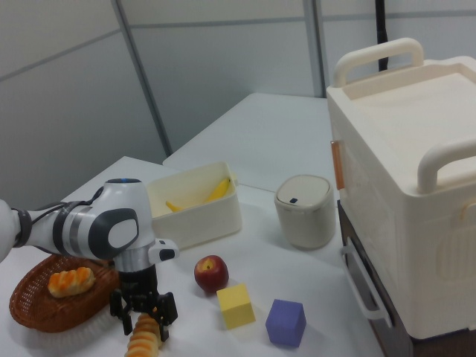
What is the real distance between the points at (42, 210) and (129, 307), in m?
0.27
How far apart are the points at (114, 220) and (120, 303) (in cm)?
27.4
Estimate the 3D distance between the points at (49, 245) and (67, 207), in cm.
7.5
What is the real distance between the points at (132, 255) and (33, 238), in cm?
18.0
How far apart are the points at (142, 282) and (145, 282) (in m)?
0.006
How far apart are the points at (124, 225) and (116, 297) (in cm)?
22.9
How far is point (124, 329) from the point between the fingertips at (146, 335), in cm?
5.1
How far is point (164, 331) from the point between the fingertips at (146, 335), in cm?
5.7
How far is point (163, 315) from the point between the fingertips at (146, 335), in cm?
6.7
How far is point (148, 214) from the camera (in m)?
0.90
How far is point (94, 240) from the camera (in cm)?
77.9
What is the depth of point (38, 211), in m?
0.82
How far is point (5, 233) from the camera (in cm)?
61.3
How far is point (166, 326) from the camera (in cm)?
93.5
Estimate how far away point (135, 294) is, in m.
0.91
